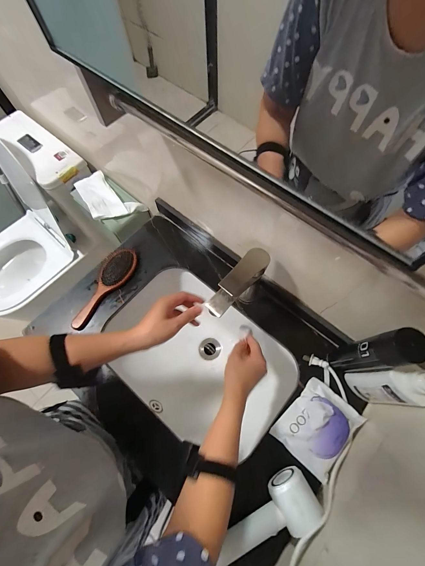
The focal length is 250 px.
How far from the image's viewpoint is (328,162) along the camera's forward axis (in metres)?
0.552

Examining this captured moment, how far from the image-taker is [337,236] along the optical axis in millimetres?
276

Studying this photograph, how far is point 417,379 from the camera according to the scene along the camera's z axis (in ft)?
1.244

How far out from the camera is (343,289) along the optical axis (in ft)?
1.692

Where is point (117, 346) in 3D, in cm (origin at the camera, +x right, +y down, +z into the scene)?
(-15.1, 10.1, 40.5)

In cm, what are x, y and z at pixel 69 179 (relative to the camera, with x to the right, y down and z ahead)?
(-47.7, -34.7, 86.1)

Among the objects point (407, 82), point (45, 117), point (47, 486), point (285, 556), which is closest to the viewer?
point (47, 486)

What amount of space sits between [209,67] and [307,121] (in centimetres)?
154.9

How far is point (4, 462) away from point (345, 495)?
50.4cm

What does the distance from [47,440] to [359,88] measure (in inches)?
28.68

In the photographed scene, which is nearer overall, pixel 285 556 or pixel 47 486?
pixel 47 486

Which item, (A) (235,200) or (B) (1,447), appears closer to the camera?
(B) (1,447)

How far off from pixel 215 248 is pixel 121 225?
1.097 ft

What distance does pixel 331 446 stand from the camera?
0.472 metres

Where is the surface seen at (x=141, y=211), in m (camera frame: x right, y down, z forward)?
(-0.229, -0.229, 0.822)

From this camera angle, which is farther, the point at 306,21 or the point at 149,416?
the point at 149,416

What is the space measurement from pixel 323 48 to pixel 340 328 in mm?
508

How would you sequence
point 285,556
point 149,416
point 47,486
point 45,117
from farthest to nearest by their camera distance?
point 45,117 > point 149,416 > point 285,556 > point 47,486

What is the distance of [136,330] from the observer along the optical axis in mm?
421

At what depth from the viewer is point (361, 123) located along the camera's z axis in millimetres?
465

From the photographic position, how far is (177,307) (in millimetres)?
495

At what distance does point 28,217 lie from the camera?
121.4 centimetres

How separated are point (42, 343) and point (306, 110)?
646 millimetres
